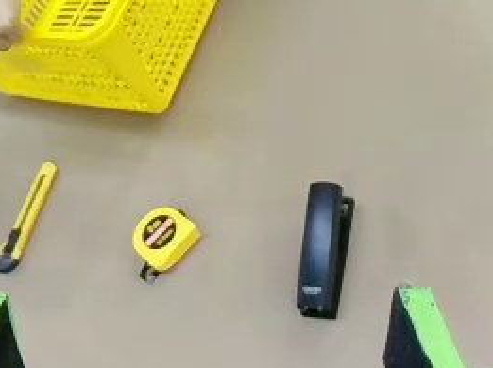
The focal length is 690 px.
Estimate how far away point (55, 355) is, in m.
0.667
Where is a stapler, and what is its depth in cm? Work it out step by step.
Pixel: (323, 250)
Endpoints: (314, 318), (333, 183)
Size in the image = √((333 - 314)² + (318 - 183)²) = 136 px
Real size ≈ 12.0 cm
Depth = focal length × real size / size in the image = 690 × 12.0 / 136 = 60.9 cm
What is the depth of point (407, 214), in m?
0.607
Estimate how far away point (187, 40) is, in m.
0.801
